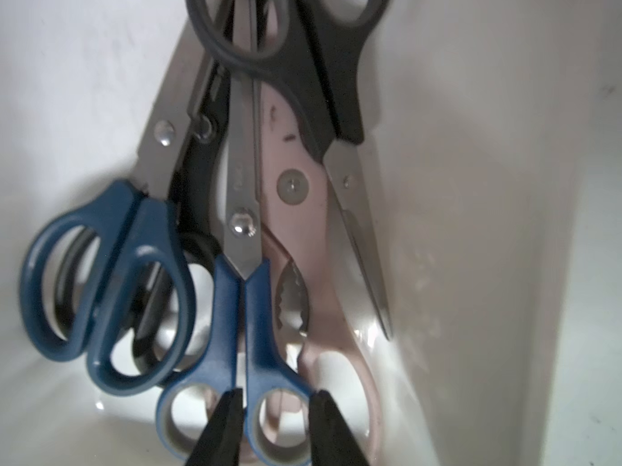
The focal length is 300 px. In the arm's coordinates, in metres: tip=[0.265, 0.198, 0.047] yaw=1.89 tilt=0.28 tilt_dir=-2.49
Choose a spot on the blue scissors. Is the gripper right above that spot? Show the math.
Blue scissors: at (242, 273)
Spot straight below the gripper: (271, 402)
Gap right in the image ~ -0.011 m
Gap up in the image ~ 0.037 m
Image right, in the arm's axes = (cos(yaw), sin(yaw)) = (cos(1.89), sin(1.89)) = (-0.314, 0.949)
Image up, in the arm's axes = (-sin(yaw), cos(yaw)) = (-0.949, -0.314)
Move = gap right * image right + gap up * image up = -0.011 * (-0.314, 0.949) + 0.037 * (-0.949, -0.314) = (-0.032, -0.022) m
Goal = tip + move = (0.265, 0.198) + (-0.032, -0.022) = (0.233, 0.176) m
Length of the move = sqrt((-0.032)**2 + (-0.022)**2) = 0.039 m
Lined up (within 0.02 m)? 0.039 >= 0.02, so no
